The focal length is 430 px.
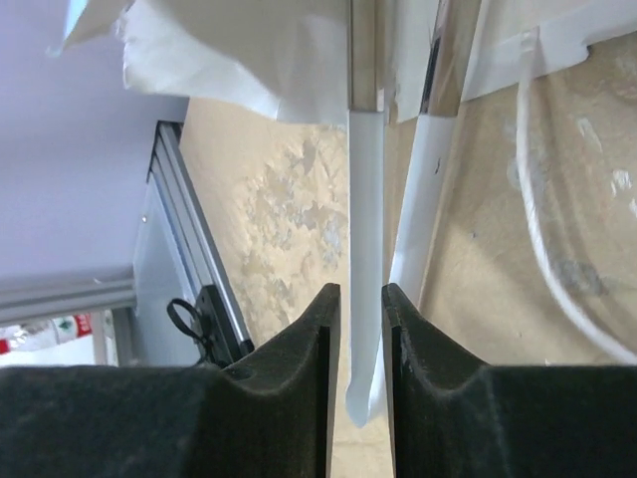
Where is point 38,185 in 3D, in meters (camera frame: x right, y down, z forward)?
(-0.292, -0.056, 0.481)

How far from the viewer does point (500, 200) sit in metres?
0.152

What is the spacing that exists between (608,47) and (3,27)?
41.0cm

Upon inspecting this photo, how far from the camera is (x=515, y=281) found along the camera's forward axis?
0.149 metres

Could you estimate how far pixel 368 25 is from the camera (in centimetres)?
17.6

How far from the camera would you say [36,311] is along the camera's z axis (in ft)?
1.897

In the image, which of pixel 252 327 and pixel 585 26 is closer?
pixel 585 26

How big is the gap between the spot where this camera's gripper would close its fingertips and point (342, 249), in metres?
0.088

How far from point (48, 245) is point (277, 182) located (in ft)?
1.325

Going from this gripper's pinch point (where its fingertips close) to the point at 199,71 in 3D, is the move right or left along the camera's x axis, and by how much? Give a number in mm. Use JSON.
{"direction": "left", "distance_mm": 58}

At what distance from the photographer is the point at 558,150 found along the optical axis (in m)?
0.131

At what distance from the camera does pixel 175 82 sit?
6.46 inches

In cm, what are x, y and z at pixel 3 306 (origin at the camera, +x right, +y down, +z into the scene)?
(-38.1, 8.2, 55.9)

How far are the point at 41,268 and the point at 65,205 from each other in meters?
0.114

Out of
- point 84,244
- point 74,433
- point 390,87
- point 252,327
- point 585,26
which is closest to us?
point 74,433

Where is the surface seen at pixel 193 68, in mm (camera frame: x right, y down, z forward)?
(-44, -61, 160)

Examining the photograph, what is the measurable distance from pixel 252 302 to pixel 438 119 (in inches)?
9.20

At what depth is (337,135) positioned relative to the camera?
229 mm

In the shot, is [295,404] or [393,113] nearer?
[295,404]

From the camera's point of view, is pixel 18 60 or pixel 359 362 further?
pixel 18 60

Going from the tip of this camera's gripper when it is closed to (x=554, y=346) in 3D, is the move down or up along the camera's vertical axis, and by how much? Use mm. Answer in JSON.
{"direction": "down", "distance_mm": 19}

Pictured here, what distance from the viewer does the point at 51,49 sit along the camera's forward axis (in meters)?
0.370

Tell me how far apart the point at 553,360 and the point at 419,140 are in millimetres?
91

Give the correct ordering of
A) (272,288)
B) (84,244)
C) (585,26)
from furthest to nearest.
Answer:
(84,244)
(272,288)
(585,26)

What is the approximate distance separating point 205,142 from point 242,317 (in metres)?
0.155

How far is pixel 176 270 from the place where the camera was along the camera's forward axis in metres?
0.482

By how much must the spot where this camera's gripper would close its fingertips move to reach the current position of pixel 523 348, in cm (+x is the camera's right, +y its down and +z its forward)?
(6.0, 2.2, 0.1)
